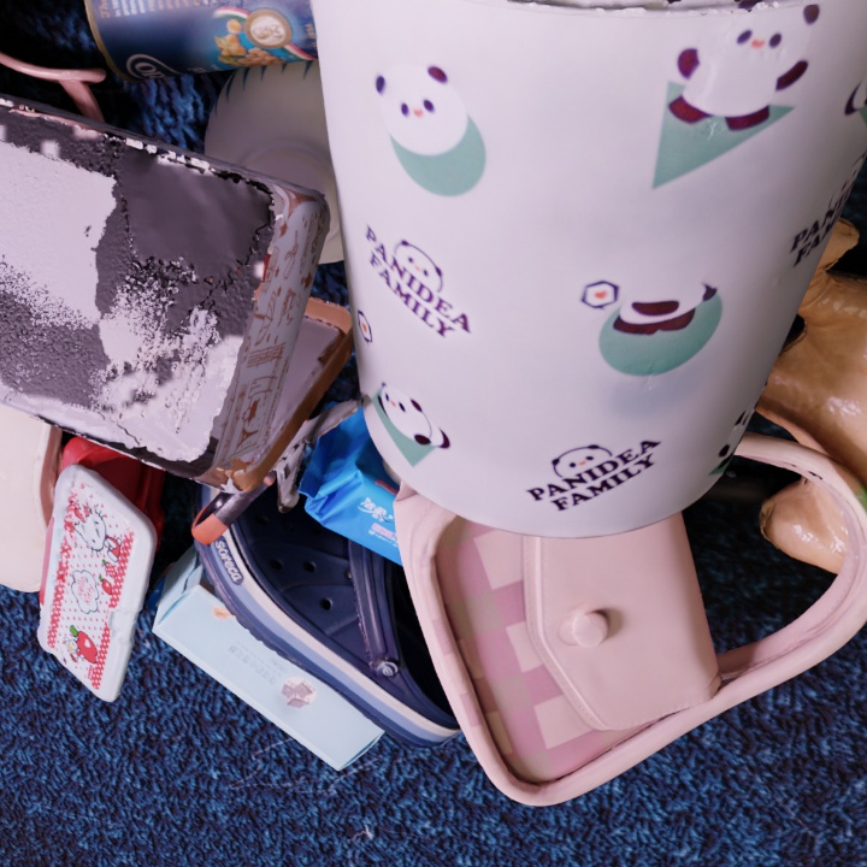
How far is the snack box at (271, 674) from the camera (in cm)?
76.6
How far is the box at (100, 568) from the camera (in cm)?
76.7
